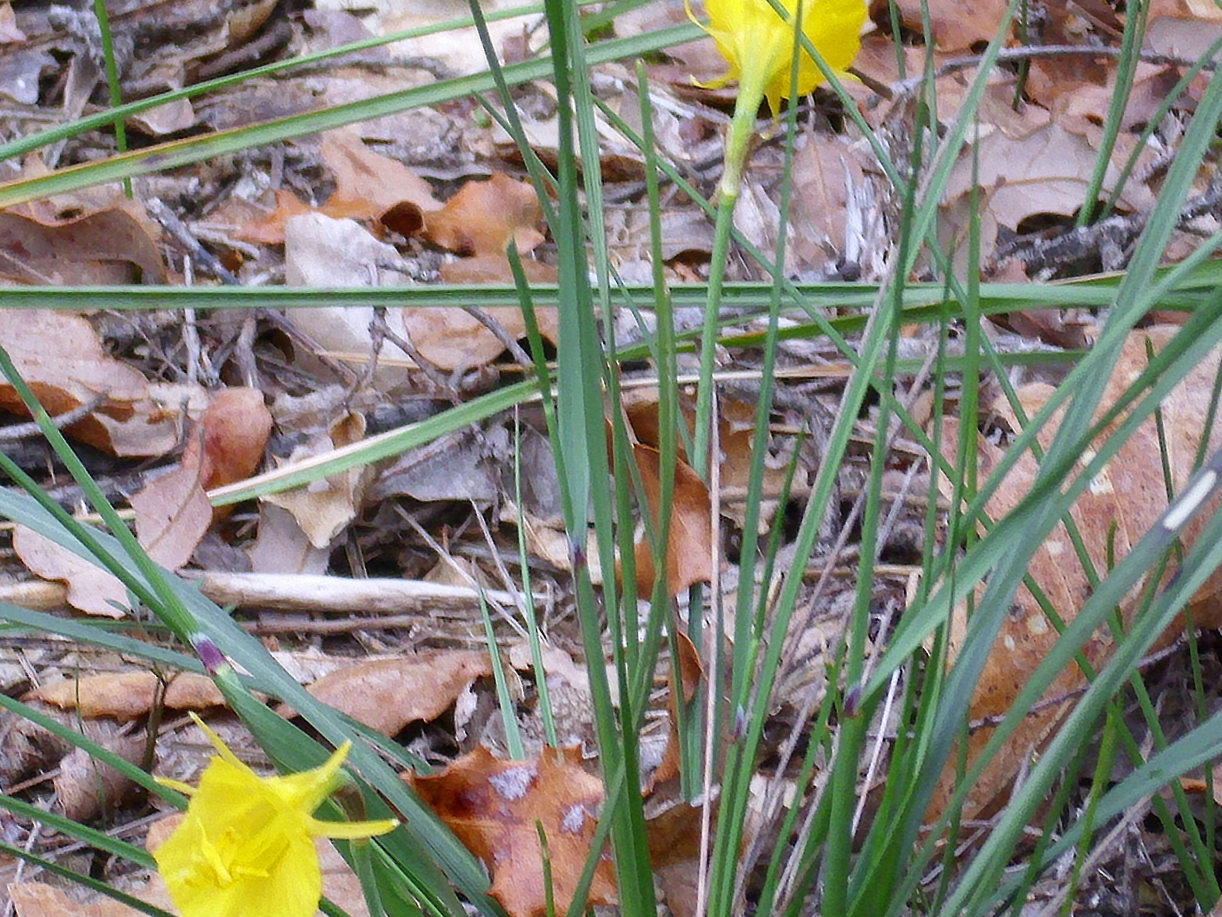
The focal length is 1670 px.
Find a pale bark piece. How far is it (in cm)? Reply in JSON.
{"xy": [349, 595], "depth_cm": 36.6}
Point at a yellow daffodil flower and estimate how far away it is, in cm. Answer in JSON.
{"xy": [254, 852], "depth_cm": 23.3}
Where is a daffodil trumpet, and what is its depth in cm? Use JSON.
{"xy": [779, 27], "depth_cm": 27.3}
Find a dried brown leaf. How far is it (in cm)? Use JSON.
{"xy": [1101, 536], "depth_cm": 32.6}
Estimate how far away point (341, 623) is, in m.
0.362
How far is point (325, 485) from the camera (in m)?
0.382
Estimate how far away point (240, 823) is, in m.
0.235
